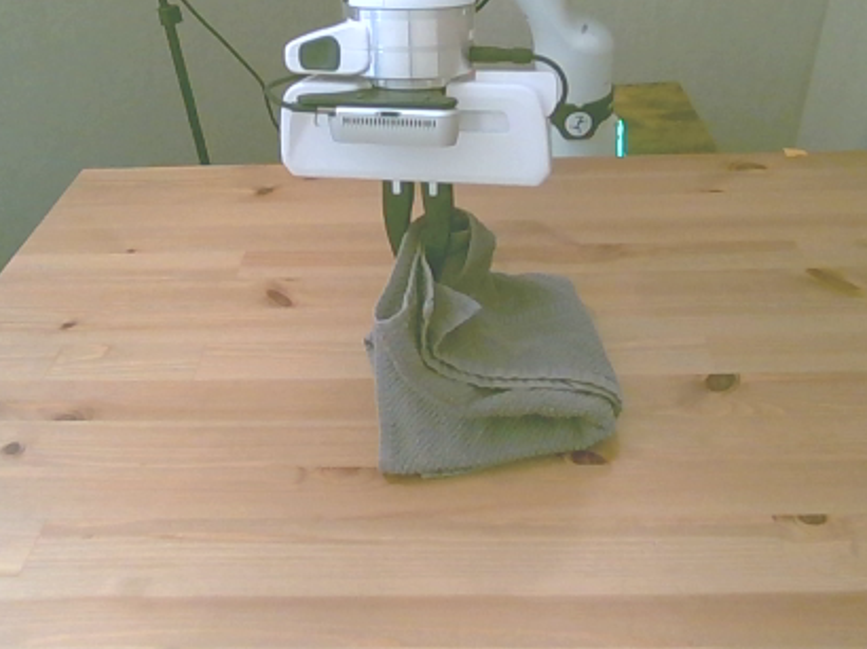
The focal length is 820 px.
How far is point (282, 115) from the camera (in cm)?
59.5
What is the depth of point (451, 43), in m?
0.549
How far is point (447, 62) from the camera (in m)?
0.552
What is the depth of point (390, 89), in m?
0.565
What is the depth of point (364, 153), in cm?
59.8
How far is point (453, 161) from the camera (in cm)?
58.7
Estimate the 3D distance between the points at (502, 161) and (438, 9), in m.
0.115
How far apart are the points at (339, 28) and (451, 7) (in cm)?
7.7
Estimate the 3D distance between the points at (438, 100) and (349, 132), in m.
0.071
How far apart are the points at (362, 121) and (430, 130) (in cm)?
5.0
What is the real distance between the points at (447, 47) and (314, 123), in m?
0.118
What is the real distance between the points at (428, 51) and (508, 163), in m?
0.098
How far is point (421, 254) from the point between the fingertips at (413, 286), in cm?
3.6
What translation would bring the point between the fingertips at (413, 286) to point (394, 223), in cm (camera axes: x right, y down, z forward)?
-1.3, -5.0, -2.9
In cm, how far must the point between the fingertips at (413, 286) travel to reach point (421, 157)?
11.5
